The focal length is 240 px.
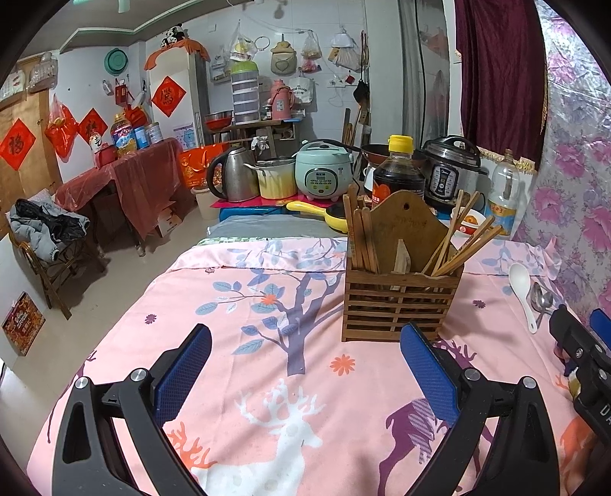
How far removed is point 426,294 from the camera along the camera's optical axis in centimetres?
26.1

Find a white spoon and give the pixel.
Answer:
(523,290)

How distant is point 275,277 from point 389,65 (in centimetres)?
214.3

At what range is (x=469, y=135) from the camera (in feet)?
2.382

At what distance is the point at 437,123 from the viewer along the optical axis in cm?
141.7

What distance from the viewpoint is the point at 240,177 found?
872 millimetres

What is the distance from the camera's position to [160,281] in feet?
1.477

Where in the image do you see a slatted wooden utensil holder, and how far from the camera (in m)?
(401, 301), 0.270 m

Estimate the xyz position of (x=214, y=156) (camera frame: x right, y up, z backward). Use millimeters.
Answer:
(-734, 823, -1634)

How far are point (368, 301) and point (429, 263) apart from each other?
0.103 m

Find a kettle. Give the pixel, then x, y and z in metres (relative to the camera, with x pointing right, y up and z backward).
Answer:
(233, 176), at (-0.292, 0.336, -0.867)

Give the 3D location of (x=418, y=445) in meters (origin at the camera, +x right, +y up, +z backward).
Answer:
(0.119, -0.198, -0.171)

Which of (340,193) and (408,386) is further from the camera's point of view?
(340,193)

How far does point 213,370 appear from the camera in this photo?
0.881 feet

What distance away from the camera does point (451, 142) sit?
71.6 cm

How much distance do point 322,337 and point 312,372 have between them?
0.060 meters

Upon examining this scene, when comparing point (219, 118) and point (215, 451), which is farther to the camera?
point (219, 118)

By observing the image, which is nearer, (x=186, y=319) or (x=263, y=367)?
(x=263, y=367)

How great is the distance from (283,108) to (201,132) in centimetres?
85.5

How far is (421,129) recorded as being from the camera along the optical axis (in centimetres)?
152.9
